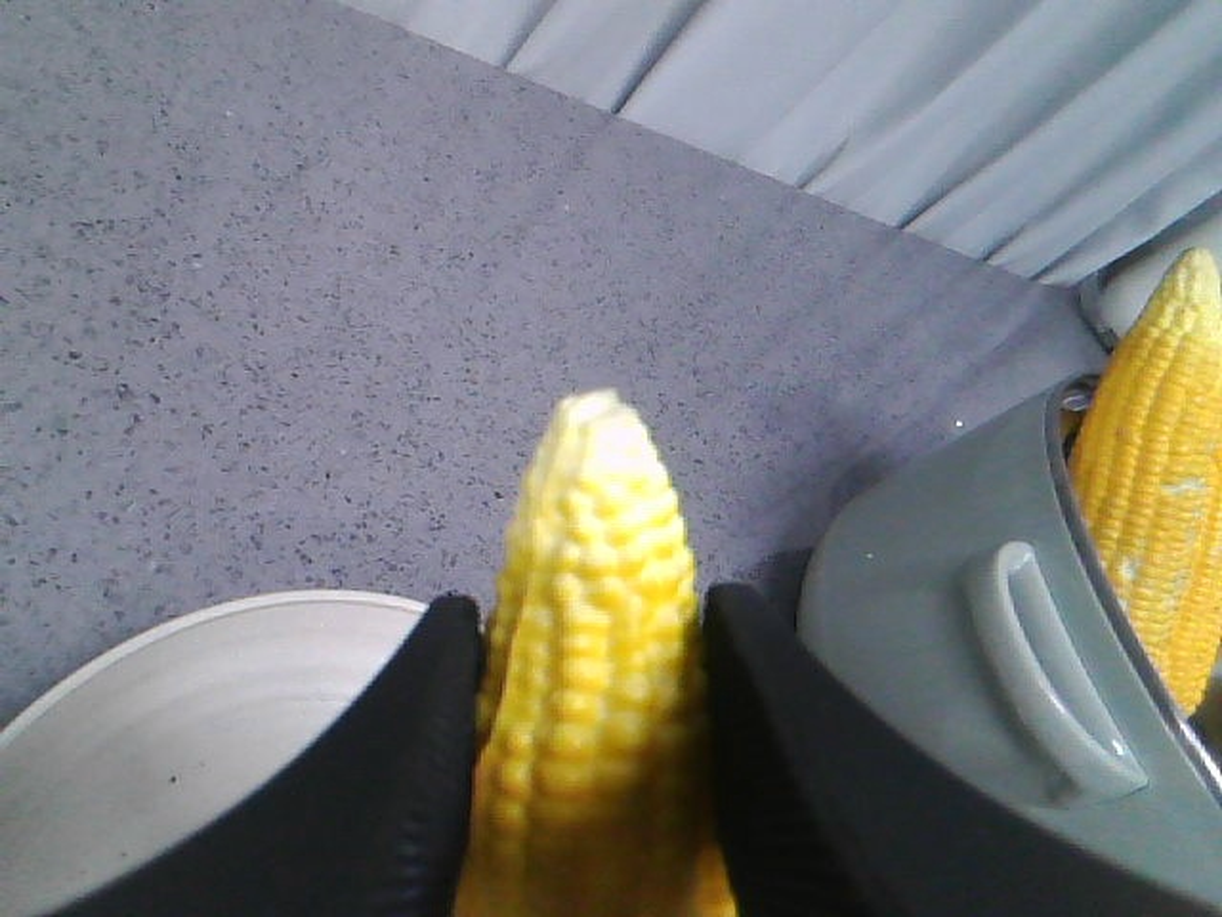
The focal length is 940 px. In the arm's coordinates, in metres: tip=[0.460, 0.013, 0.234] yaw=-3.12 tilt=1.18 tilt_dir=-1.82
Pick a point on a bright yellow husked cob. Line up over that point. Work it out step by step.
Bright yellow husked cob: pixel (592, 812)
Where the gripper would land: (589, 653)
Error right in the picture ~ -0.003 m
Error up in the picture ~ -0.022 m
Picture right, in the arm's axes = (cos(yaw), sin(yaw)) = (cos(-3.12), sin(-3.12)) = (-1.000, -0.022)
Picture up, in the arm's axes = (-sin(yaw), cos(yaw)) = (0.022, -1.000)
Move = error right * picture right + error up * picture up = -0.003 * (-1.000, -0.022) + (-0.022) * (0.022, -1.000) = (0.003, 0.022) m
New position = tip + move = (0.460, 0.013) + (0.003, 0.022) = (0.463, 0.035) m
Distance to move = sqrt(0.003**2 + 0.022**2) = 0.022 m
Lined up before the move (within 0.02 m)? 0.022 >= 0.02, so no
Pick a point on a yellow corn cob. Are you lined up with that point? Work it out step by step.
Yellow corn cob: pixel (1142, 463)
Where the gripper would land: (589, 653)
Error right in the picture ~ 0.247 m
Error up in the picture ~ 0.150 m
Picture right, in the arm's axes = (cos(yaw), sin(yaw)) = (cos(-3.12), sin(-3.12)) = (-1.000, -0.022)
Picture up, in the arm's axes = (-sin(yaw), cos(yaw)) = (0.022, -1.000)
Move = error right * picture right + error up * picture up = 0.247 * (-1.000, -0.022) + 0.150 * (0.022, -1.000) = (-0.244, -0.155) m
New position = tip + move = (0.460, 0.013) + (-0.244, -0.155) = (0.216, -0.142) m
Distance to move = sqrt((-0.244)**2 + (-0.155)**2) = 0.289 m
Lined up (within 0.02 m)? 0.289 >= 0.02, so no
